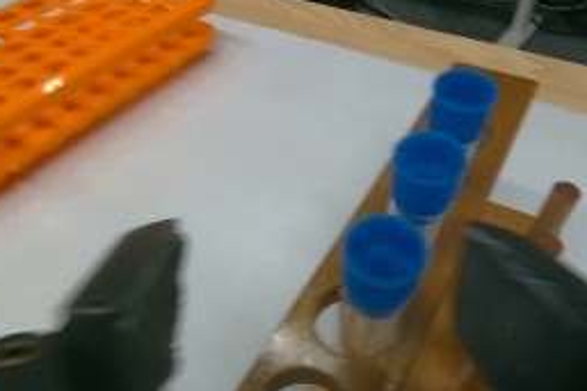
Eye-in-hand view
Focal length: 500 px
1. Please work out how wide the blue cap seen at (384, 245) is.
1.5cm
2. Is the orange rack or the blue-capped test tube seen at (428, 168) the nearer one?
The blue-capped test tube
